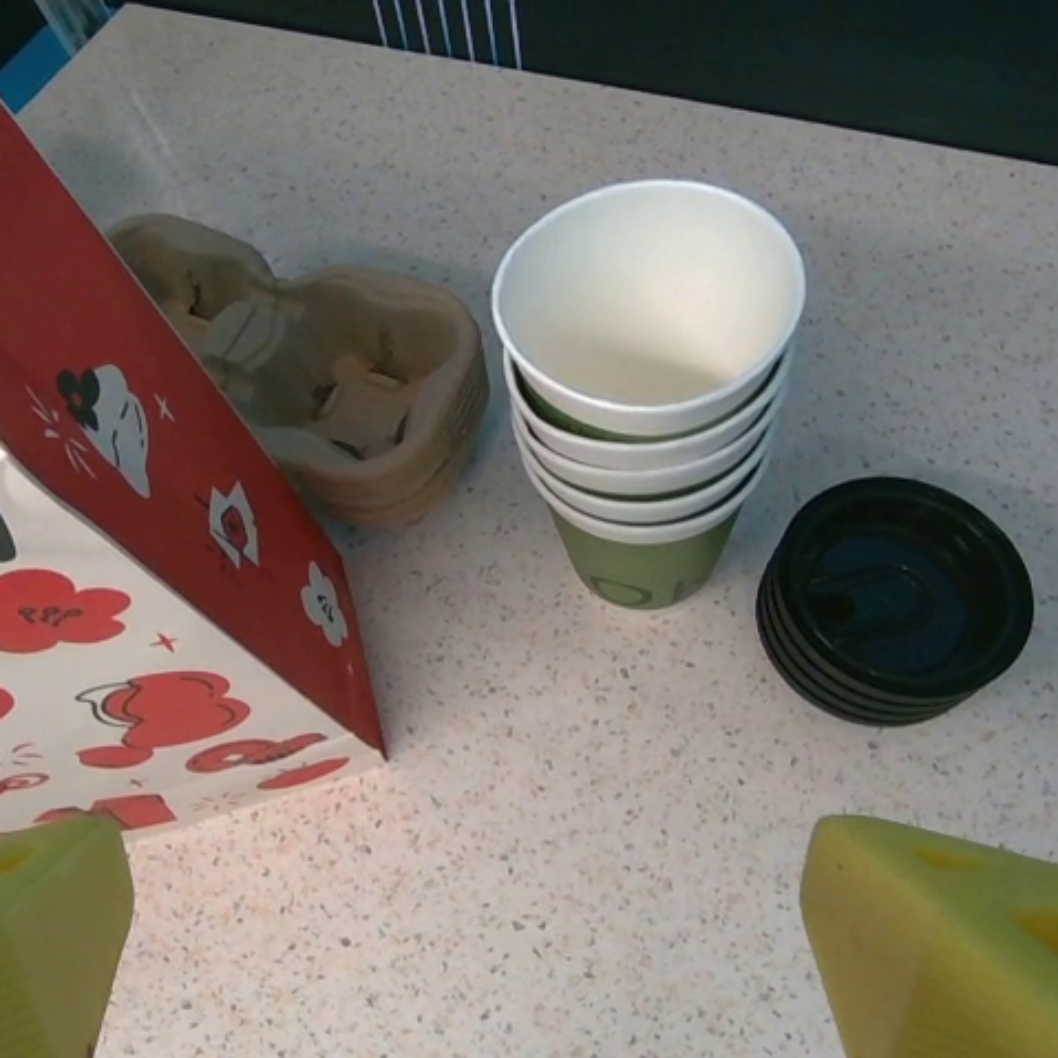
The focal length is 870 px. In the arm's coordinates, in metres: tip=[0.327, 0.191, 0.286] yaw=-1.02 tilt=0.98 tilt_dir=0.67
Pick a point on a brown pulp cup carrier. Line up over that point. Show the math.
Brown pulp cup carrier: pixel (352, 369)
Where the gripper would land: (588, 977)
Error right in the picture ≈ -0.091 m
Error up in the picture ≈ 0.263 m
Picture right, in the arm's axes = (cos(yaw), sin(yaw)) = (cos(-1.02), sin(-1.02)) = (0.523, -0.852)
Picture up, in the arm's axes = (-sin(yaw), cos(yaw)) = (0.852, 0.523)
Move = error right × picture right + error up × picture up = -0.091 × (0.523, -0.852) + 0.263 × (0.852, 0.523) = (0.176, 0.215) m
Goal = tip + move = (0.327, 0.191) + (0.176, 0.215) = (0.503, 0.406) m
Length of the move = √(0.176² + 0.215²) = 0.278 m
Lined up before the move (within 0.02 m)? 0.278 ≥ 0.02, so no
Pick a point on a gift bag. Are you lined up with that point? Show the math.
Gift bag: pixel (43, 595)
Where the gripper would land: (588, 977)
Error right in the picture ≈ -0.110 m
Error up in the picture ≈ 0.072 m
Picture right, in the arm's axes = (cos(yaw), sin(yaw)) = (cos(-1.02), sin(-1.02)) = (0.523, -0.852)
Picture up, in the arm's axes = (-sin(yaw), cos(yaw)) = (0.852, 0.523)
Move = error right × picture right + error up × picture up = -0.110 × (0.523, -0.852) + 0.072 × (0.852, 0.523) = (0.004, 0.131) m
Goal = tip + move = (0.327, 0.191) + (0.004, 0.131) = (0.331, 0.322) m
Length of the move = √(0.004² + 0.131²) = 0.131 m
Lined up (within 0.02 m)? 0.131 ≥ 0.02, so no
